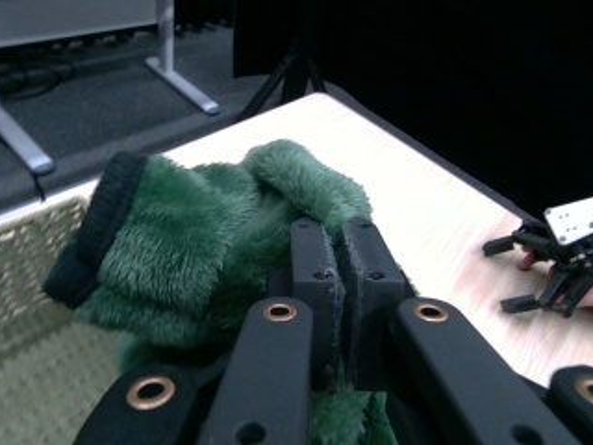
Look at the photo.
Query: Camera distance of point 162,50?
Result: Point 162,50 sits about 1.9 m away.
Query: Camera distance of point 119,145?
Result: Roughly 1.6 m from the viewpoint.
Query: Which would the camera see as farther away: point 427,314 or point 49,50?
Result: Point 49,50 lies farther out.
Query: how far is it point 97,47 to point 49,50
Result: Around 0.2 m, point to point.
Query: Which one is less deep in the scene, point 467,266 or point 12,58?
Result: Point 467,266.
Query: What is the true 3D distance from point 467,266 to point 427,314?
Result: Roughly 0.5 m in a straight line.
